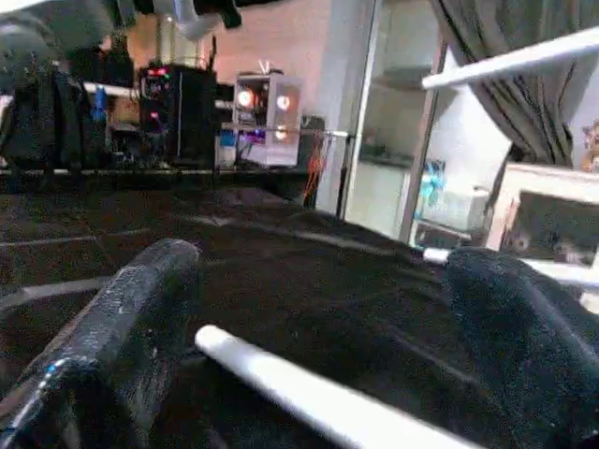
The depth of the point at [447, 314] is 18.8 in.
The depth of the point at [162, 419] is 10.5 in.
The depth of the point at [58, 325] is 15.0 in.
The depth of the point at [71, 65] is 61.8 in.
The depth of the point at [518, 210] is 47.1 in.
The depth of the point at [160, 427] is 10.2 in.
